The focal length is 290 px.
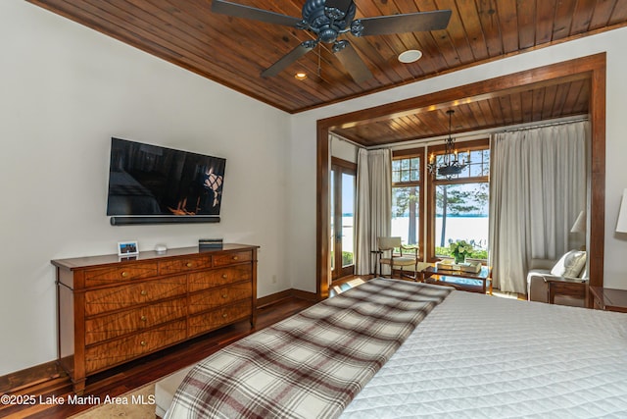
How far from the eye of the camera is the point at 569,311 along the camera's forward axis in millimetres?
1824

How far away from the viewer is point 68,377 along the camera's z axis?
88.1 inches

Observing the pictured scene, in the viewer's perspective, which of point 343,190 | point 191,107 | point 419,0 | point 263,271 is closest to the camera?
point 419,0

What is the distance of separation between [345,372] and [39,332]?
8.12 feet

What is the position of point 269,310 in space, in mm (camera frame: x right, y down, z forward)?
(-575, 1332, 3844)

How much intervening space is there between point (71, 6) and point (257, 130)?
2.13 metres

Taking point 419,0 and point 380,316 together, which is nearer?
point 380,316

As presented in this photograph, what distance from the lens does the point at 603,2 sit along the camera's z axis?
2.14m

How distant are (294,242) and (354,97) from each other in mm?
2253

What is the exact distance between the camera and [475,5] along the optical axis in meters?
2.18

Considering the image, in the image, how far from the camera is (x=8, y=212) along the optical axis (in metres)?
2.07

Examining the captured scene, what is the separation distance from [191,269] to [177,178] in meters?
0.96

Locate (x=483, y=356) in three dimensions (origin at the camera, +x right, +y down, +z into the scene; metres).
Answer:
(0.72, 0.62, 1.24)

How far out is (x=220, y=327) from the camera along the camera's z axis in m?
2.91

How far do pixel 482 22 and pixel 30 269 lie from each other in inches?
157

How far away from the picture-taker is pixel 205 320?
2.77m

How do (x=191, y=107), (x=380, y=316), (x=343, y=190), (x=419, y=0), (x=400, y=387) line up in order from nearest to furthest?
(x=400, y=387), (x=380, y=316), (x=419, y=0), (x=191, y=107), (x=343, y=190)

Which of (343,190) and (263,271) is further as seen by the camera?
(343,190)

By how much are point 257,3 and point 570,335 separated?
9.29 ft

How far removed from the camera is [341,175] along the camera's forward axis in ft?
18.7

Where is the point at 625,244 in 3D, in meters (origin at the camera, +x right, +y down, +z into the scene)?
(2.52, 0.29, 2.36)

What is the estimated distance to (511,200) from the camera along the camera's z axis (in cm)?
473
